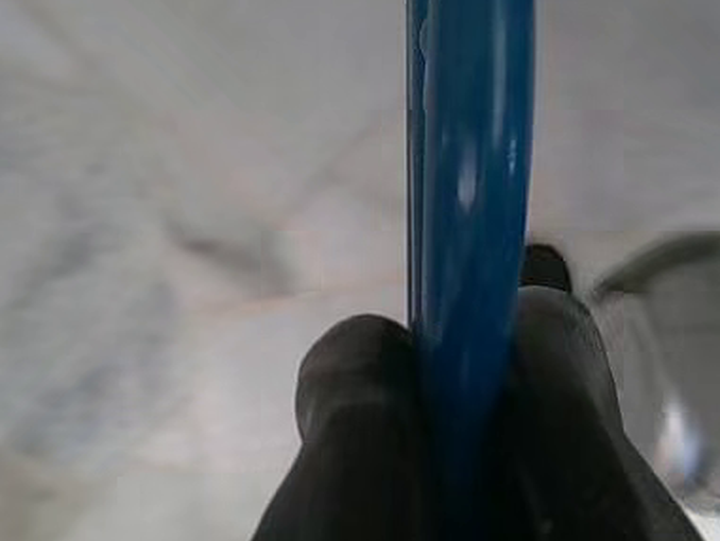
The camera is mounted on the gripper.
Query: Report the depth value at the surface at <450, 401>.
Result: Close to 7.0 cm.
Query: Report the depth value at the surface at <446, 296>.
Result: Close to 6.8 cm.
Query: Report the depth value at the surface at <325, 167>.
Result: Close to 64.8 cm.
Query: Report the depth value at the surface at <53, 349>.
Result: Close to 68.3 cm.
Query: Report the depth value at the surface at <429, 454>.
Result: Close to 6.9 cm.
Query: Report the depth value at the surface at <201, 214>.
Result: Close to 66.0 cm.
